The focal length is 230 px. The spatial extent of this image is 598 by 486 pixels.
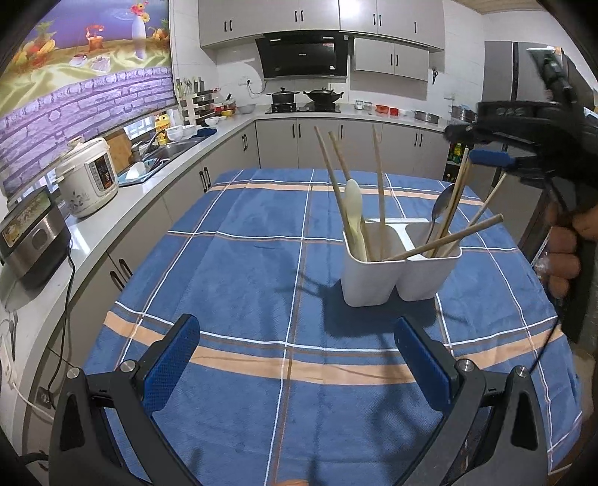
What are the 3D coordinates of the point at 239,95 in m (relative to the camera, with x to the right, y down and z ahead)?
(-0.675, -1.776, 2.167)

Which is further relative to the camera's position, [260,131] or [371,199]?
[260,131]

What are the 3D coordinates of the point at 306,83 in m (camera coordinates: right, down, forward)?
(0.093, -1.818, 2.042)

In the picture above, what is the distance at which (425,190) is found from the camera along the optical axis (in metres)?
0.561

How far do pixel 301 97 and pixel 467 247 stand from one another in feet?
7.817

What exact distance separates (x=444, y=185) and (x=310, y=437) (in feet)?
2.377

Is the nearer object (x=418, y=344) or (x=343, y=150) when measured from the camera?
(x=418, y=344)

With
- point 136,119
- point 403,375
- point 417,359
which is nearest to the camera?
point 417,359

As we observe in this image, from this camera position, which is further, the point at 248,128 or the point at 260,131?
the point at 260,131

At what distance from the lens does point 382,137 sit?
6.206ft

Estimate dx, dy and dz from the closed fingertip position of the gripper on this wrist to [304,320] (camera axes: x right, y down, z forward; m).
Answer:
(0.008, 0.057, 0.156)

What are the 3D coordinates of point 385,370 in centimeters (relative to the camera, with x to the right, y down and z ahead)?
(10.2, 14.1, 22.8)

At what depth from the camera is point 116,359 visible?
0.220 meters

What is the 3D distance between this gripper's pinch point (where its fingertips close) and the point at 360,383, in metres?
0.162

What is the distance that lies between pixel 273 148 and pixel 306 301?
2088mm

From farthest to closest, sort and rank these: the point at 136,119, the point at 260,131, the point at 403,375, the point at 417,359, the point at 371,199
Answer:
1. the point at 260,131
2. the point at 136,119
3. the point at 371,199
4. the point at 403,375
5. the point at 417,359

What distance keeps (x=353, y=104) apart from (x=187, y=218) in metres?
2.438

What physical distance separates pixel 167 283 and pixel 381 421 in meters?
0.363

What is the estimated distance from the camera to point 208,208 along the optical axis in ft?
1.675

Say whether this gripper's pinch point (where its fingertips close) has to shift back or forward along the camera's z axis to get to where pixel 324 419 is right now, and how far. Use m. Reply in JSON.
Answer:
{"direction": "forward", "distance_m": 0.060}

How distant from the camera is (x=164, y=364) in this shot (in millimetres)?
70

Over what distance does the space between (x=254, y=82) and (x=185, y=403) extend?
2.799 meters

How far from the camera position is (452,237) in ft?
0.584

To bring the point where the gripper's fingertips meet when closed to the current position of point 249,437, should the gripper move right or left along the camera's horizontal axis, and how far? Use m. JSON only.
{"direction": "left", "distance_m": 0.050}

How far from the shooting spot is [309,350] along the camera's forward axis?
0.255 m

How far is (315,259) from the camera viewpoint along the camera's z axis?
1.219 ft

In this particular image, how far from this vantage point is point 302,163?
2181 mm
